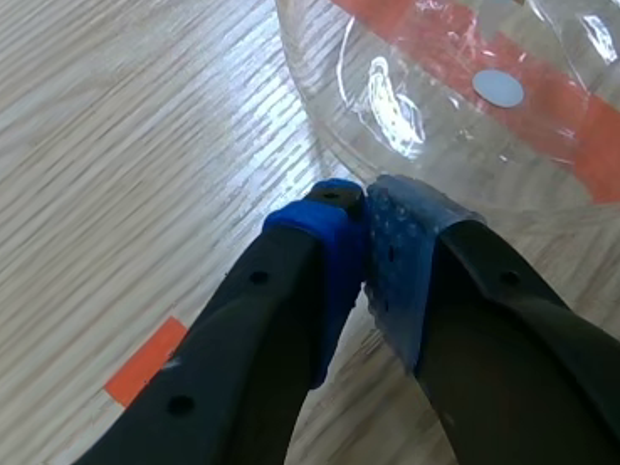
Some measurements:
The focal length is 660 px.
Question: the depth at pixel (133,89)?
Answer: 16.7cm

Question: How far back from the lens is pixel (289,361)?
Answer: 9.3cm

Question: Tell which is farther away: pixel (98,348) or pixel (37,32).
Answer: pixel (37,32)

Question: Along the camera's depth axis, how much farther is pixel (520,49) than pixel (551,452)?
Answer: 7.9cm

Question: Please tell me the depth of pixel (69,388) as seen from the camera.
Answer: 14.0cm

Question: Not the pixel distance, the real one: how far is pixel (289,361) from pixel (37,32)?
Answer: 13.5cm

